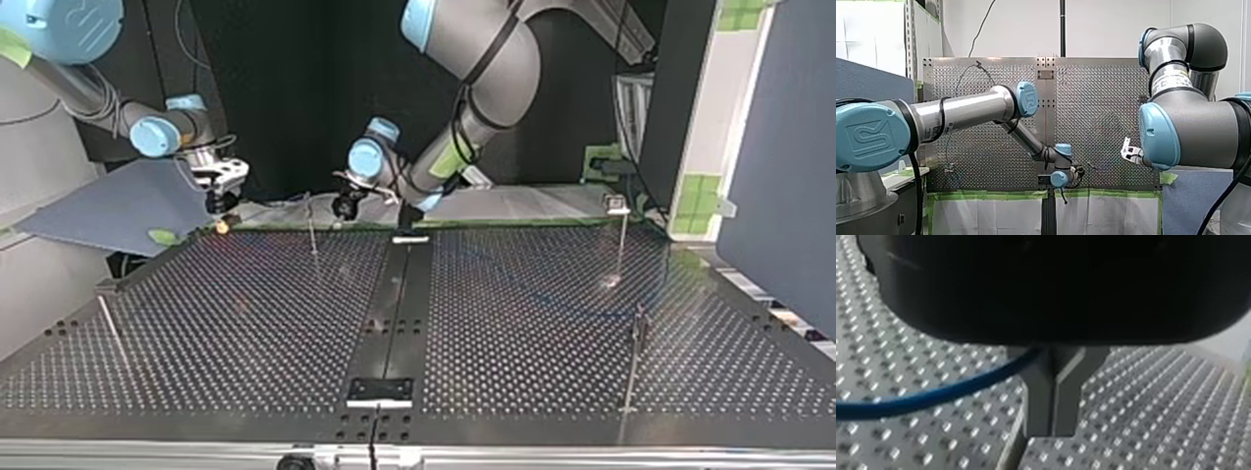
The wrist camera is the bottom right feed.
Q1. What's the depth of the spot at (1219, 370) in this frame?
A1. 22.6 inches

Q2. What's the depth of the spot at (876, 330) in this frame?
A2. 13.6 inches

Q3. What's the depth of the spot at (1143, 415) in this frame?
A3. 15.0 inches

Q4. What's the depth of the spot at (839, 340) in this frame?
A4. 12.2 inches

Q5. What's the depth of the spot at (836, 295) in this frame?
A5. 14.8 inches

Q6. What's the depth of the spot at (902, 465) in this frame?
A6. 8.7 inches

